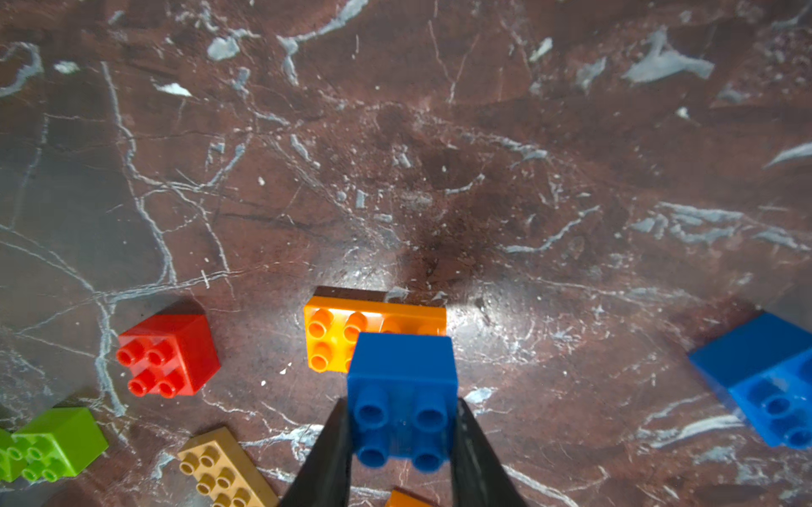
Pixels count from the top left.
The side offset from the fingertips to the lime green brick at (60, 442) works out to 20.2 centimetres to the left.
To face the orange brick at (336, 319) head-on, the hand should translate 2.9 centimetres to the left and 0.4 centimetres up.
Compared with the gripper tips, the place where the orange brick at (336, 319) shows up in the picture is higher.
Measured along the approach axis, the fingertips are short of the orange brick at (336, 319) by 3.9 centimetres.
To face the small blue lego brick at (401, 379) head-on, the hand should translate 0.0 centimetres to the right and 2.0 centimetres up.
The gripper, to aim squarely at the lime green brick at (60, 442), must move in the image down.
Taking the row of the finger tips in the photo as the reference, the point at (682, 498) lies below it.
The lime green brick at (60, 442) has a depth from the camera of 16.9 centimetres.
